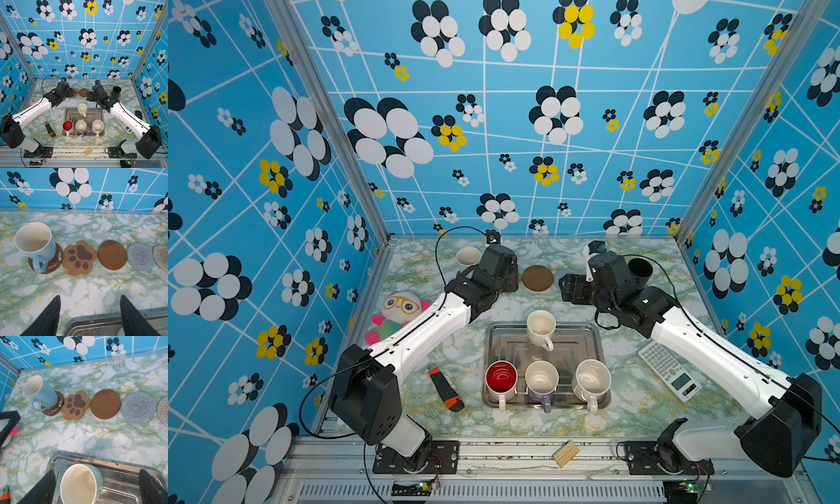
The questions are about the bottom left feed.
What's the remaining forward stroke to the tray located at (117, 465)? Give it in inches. 5.9 inches.
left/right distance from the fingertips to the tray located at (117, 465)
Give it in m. Right 0.065 meters.
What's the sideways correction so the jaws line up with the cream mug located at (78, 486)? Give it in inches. Left 1.6 inches.
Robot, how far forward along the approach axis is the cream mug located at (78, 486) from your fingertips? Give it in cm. 10.7 centimeters.
